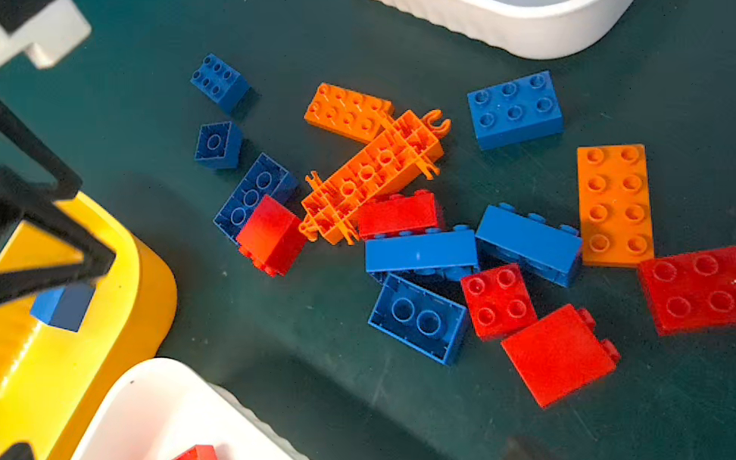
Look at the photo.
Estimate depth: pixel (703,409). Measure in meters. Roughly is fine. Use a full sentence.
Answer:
From the viewpoint of this photo, pixel (703,409) is 0.29 m away.
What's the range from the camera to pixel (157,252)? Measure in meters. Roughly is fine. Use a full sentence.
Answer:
As far as I can tell, pixel (157,252) is 0.42 m from the camera.
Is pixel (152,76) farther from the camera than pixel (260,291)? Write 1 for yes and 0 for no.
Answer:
1
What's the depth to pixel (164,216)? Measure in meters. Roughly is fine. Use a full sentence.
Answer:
The z-distance from the camera to pixel (164,216) is 0.43 m.
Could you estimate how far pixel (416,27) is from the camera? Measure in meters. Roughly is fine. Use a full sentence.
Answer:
Looking through the camera, pixel (416,27) is about 0.40 m away.
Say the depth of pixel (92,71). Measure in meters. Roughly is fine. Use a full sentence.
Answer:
The depth of pixel (92,71) is 0.53 m.
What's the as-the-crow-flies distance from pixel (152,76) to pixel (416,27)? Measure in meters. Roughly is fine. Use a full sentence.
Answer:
As the crow flies, pixel (152,76) to pixel (416,27) is 0.27 m.
